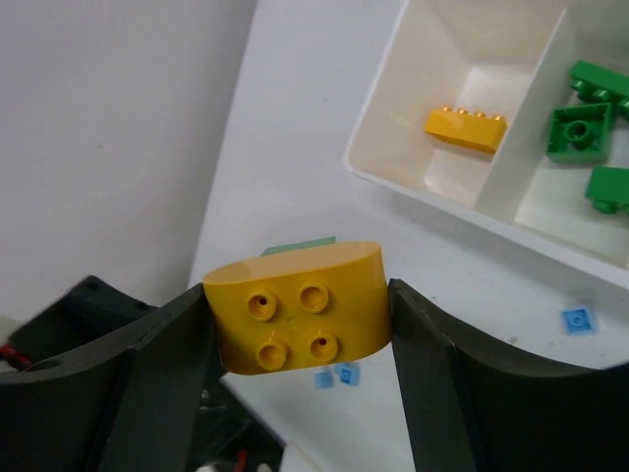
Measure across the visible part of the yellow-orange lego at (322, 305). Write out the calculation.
True span ≈ 5.6 cm
Edge pixels: (216, 322), (387, 295)
Apparent span = √((387 − 216)² + (322 − 295)²) = 173 px
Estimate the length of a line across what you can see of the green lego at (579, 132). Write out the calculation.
True span ≈ 3.5 cm
Edge pixels: (579, 106), (579, 162)
Apparent span = 162 − 106 = 56 px
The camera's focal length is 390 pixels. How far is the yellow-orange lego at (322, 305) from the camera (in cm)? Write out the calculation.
Depth = focal length × true span ÷ apparent span = 390 × 5.6 ÷ 173 = 12.6 cm
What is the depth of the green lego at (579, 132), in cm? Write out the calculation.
Depth = focal length × true span ÷ apparent span = 390 × 3.5 ÷ 56 = 24.4 cm
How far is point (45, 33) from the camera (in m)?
0.547
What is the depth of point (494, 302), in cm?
29.2
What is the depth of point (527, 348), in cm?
27.0
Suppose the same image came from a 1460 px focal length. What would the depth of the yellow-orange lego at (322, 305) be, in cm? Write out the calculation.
Depth = focal length × true span ÷ apparent span = 1460 × 5.6 ÷ 173 = 47.3 cm
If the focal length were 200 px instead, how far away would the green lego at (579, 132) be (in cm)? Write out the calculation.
Depth = focal length × true span ÷ apparent span = 200 × 3.5 ÷ 56 = 12.5 cm
